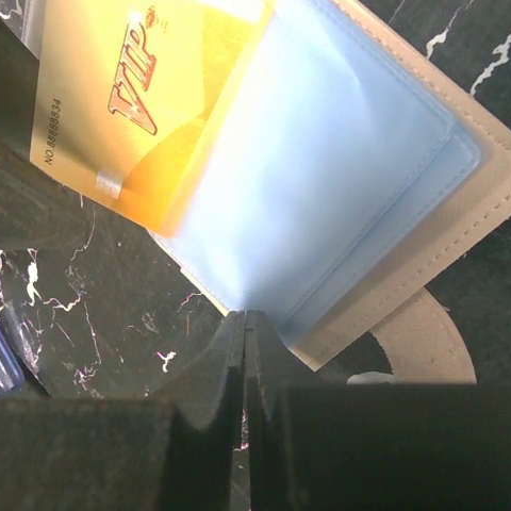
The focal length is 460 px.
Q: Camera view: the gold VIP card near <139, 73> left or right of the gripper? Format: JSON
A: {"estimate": "left"}
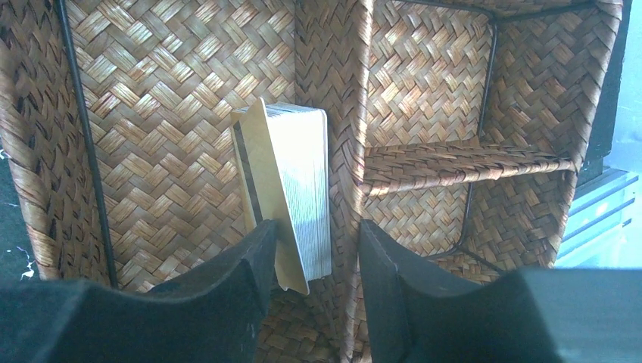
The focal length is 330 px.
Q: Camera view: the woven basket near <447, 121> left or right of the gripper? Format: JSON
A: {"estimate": "right"}
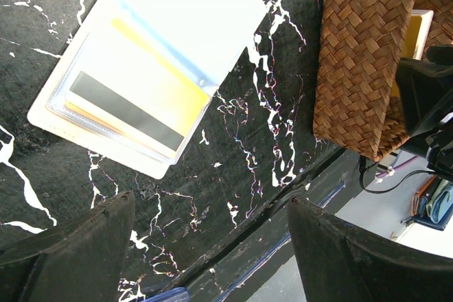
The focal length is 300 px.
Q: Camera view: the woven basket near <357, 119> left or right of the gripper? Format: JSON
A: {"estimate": "right"}
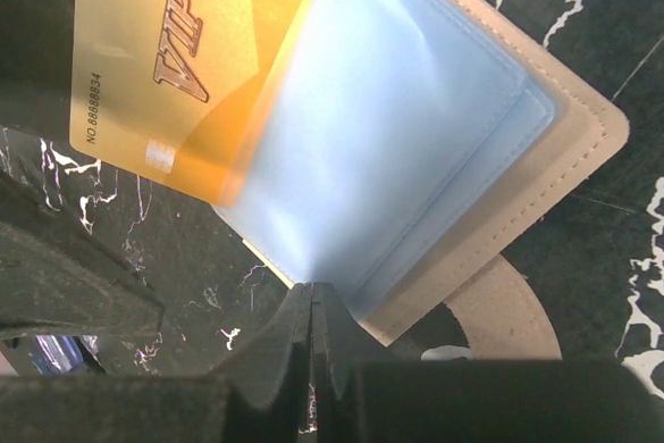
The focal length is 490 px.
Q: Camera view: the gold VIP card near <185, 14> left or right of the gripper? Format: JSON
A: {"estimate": "left"}
